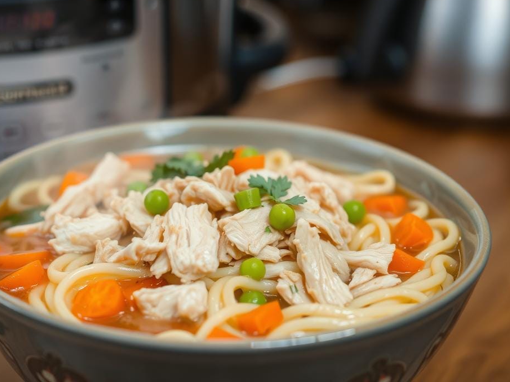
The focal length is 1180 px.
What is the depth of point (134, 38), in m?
0.500
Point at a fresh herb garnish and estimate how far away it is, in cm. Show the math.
Pixel: (188, 166)
Opposite edges: (151, 174), (233, 156)
Size in pixels = sqrt((233 - 151)^2 + (174 - 156)^2) = 84 px
Real size: about 2.9 cm
Distance = focal length * real size / size in pixels = 1180 * 2.9 / 84 = 40.7 cm
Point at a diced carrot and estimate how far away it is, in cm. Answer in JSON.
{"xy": [18, 259], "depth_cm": 37.2}
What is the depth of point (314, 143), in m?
0.424
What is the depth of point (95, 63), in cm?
49.1
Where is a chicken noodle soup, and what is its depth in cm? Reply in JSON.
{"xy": [219, 247], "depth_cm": 35.9}
